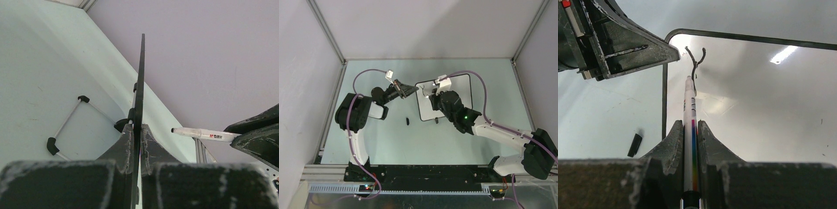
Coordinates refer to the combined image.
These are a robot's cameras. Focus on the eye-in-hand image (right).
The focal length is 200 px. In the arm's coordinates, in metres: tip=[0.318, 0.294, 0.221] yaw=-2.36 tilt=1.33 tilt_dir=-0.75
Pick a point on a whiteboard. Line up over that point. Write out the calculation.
Whiteboard: at (790, 111)
Spot straight below the gripper: (691, 125)
Error right in the picture ≈ 0.103 m
Error up in the picture ≈ 0.041 m
Picture right, in the arm's axes = (cos(yaw), sin(yaw)) = (cos(-2.36), sin(-2.36)) = (-0.710, -0.704)
Picture up, in the arm's axes = (-sin(yaw), cos(yaw)) = (0.704, -0.710)
Move = error right × picture right + error up × picture up = 0.103 × (-0.710, -0.704) + 0.041 × (0.704, -0.710) = (-0.044, -0.102) m
Target = tip + move = (0.318, 0.294) + (-0.044, -0.102) = (0.274, 0.192) m
Distance to move = √((-0.044)² + (-0.102)²) = 0.111 m
Already lined up (within 0.02 m)? 0.111 ≥ 0.02, so no
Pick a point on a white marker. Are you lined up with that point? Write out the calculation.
White marker: at (689, 96)
Spot straight below the gripper: (691, 125)
Error right in the picture ≈ -0.004 m
Error up in the picture ≈ 0.028 m
Picture right, in the arm's axes = (cos(yaw), sin(yaw)) = (cos(-2.36), sin(-2.36)) = (-0.710, -0.704)
Picture up, in the arm's axes = (-sin(yaw), cos(yaw)) = (0.704, -0.710)
Move = error right × picture right + error up × picture up = -0.004 × (-0.710, -0.704) + 0.028 × (0.704, -0.710) = (0.023, -0.017) m
Target = tip + move = (0.318, 0.294) + (0.023, -0.017) = (0.341, 0.277) m
Distance to move = √(0.023² + (-0.017)²) = 0.029 m
Lined up (within 0.02 m)? 0.029 ≥ 0.02, so no
